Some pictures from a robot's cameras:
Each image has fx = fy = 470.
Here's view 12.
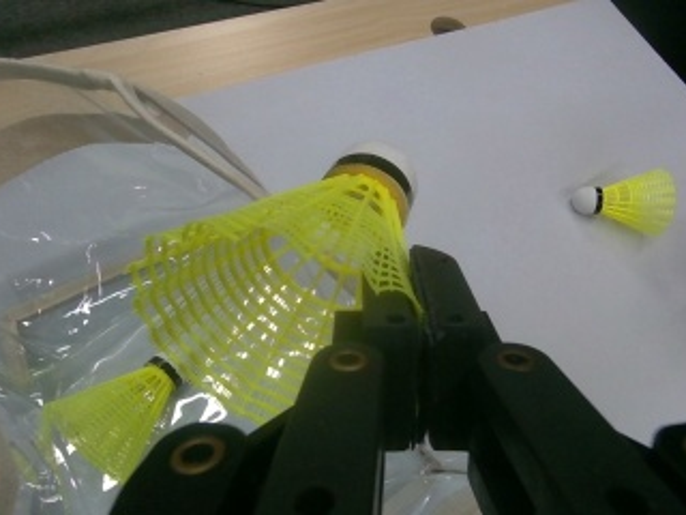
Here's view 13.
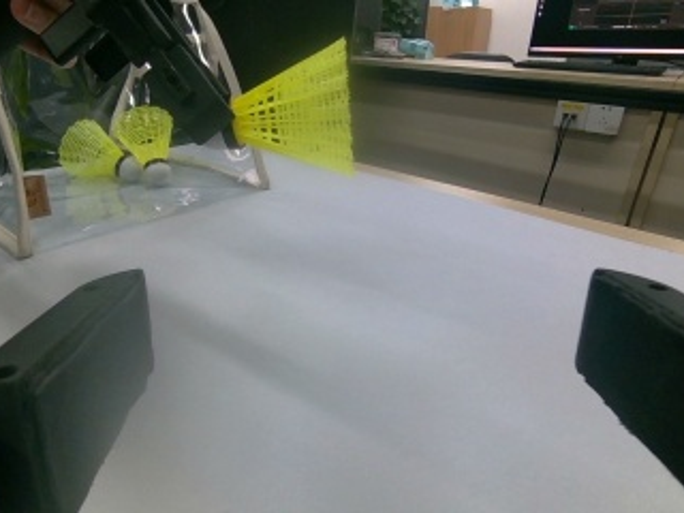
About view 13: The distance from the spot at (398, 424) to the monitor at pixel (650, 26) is 145 cm.
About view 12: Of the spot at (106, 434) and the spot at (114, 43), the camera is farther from the spot at (114, 43).
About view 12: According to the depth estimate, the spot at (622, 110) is 53 cm from the camera.
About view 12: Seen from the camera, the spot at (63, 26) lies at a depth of 126 cm.
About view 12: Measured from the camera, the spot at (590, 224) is 45 cm away.
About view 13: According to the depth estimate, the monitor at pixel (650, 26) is 123 cm from the camera.
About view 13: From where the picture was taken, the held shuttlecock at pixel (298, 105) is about 21 cm away.
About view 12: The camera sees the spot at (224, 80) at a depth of 46 cm.
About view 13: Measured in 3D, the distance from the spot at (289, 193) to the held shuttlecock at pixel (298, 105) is 29 cm.
